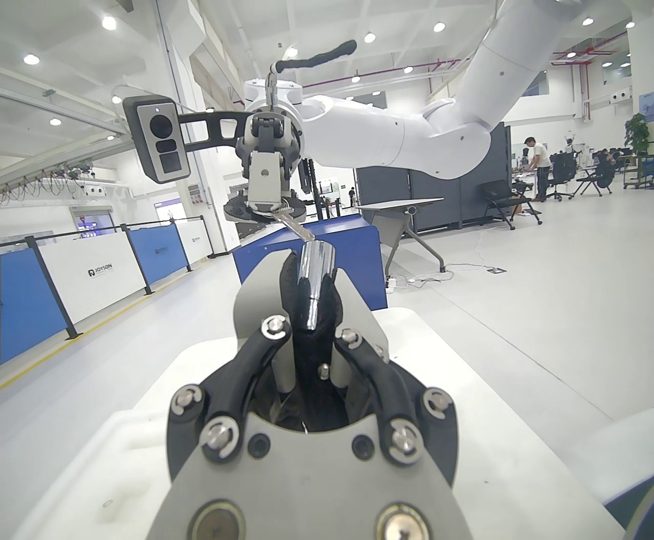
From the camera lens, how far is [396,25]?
4.42 metres

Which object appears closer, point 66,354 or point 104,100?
point 66,354

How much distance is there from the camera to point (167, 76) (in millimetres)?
4092

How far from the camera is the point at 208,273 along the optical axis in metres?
4.71

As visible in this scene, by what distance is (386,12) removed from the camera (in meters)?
4.08

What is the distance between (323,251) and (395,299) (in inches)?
84.38

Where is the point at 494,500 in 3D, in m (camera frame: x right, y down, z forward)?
(0.170, 0.210, 0.206)

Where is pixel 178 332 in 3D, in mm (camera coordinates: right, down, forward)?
(-1298, 554, 2327)

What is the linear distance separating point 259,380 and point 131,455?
1.248ft

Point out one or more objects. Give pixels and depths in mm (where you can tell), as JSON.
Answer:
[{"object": "small metal key", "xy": [296, 225]}, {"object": "chrome lock cylinder", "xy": [317, 276], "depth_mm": 121}]

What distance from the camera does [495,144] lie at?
11.889ft

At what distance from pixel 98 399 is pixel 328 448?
2.13 m

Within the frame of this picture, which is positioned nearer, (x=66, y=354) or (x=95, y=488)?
(x=95, y=488)

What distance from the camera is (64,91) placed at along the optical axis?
378.3cm

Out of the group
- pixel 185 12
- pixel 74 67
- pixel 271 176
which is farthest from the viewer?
pixel 74 67

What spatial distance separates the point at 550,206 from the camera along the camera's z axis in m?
4.42

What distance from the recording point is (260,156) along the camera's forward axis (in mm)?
176

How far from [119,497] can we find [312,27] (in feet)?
20.72
